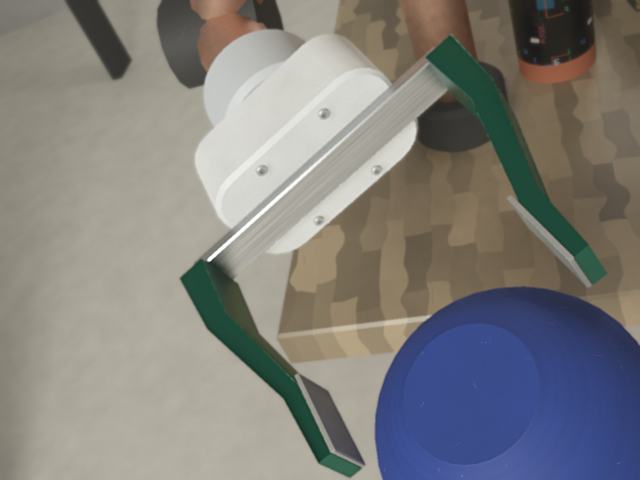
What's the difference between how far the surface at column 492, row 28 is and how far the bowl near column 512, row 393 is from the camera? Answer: 40.9 centimeters.
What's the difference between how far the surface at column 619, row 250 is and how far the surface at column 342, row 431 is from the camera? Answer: 15.8 centimeters.
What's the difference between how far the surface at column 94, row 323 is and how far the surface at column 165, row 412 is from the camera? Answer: 24.2 centimeters.
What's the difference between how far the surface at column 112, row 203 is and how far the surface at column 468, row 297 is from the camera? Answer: 163.2 centimeters.
